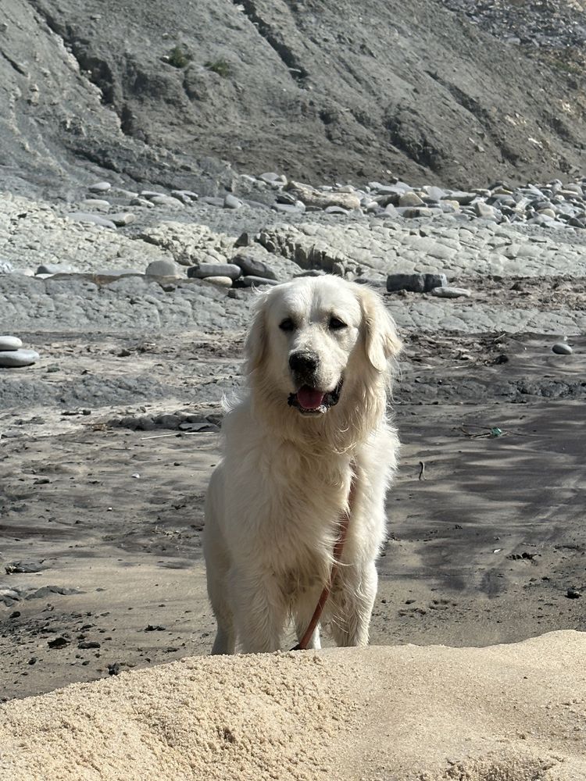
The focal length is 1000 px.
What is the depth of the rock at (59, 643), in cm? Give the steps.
Endpoints: (48, 647), (69, 640)
Actual size ≈ 11.7 cm
Apparent size = √((69 − 48)² + (647 − 640)²) = 22 px
Depth = focal length × actual size ÷ apparent size = 1000 × 11.7 ÷ 22 = 531.8 cm
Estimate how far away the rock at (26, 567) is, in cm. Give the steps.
Endpoints: (4, 569), (44, 566)
Actual size ≈ 24.9 cm
Apparent size = √((44 − 4)² + (569 − 566)²) = 40 px
Depth = focal length × actual size ÷ apparent size = 1000 × 24.9 ÷ 40 = 622.5 cm
